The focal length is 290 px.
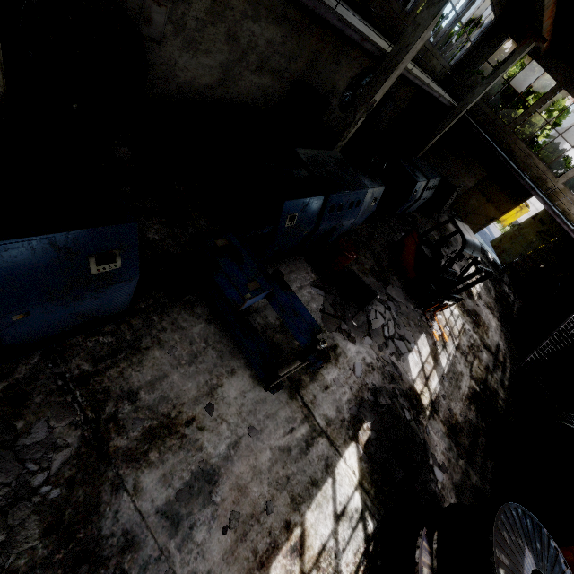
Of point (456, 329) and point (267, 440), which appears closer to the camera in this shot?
point (267, 440)

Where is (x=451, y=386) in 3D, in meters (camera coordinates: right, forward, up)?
(4.86, 8.47, -2.92)

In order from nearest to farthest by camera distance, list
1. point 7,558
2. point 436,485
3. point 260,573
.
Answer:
point 7,558 < point 260,573 < point 436,485

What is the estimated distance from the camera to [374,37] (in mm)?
8172

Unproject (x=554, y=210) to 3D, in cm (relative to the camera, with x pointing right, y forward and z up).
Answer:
(1390, 1490, 398)

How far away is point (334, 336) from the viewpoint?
22.4 feet

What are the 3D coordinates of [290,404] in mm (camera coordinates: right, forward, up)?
(57, 5238, -2153)

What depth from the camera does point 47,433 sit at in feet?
10.9

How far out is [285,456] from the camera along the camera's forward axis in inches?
185

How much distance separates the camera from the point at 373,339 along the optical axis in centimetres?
759

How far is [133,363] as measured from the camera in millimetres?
4188

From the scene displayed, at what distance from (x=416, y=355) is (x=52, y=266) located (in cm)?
844

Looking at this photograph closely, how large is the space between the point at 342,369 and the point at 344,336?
2.98ft

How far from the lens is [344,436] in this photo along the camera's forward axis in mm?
5527

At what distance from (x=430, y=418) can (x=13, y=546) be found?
7662mm

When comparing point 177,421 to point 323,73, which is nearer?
point 177,421

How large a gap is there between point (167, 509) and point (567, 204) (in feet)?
74.9

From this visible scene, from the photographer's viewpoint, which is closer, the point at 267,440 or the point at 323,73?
the point at 267,440

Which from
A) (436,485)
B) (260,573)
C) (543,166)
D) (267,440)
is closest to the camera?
(260,573)

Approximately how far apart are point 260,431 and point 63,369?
9.69 feet

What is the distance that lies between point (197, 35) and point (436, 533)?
11.4 m

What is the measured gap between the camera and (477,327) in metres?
11.8

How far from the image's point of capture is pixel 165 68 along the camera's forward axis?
24.2ft
